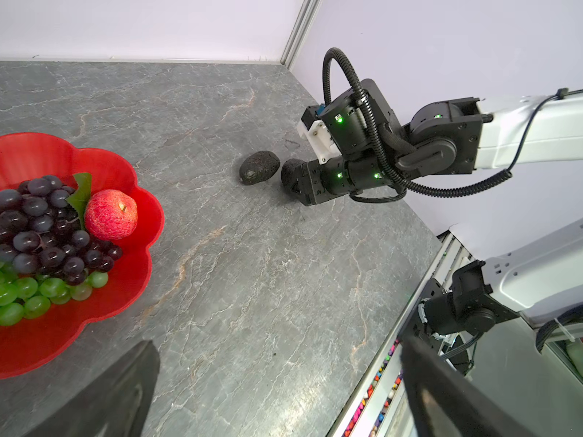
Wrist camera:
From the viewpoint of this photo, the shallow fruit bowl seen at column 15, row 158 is 27.2 cm away.
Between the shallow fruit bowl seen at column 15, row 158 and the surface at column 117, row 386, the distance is 36.6 cm.
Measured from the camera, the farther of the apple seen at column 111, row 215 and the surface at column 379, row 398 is the surface at column 379, row 398.
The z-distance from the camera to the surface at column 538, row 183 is 59.6 cm.
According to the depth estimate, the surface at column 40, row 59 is 39.4 cm from the camera.
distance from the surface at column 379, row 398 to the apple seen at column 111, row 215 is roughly 43.7 cm
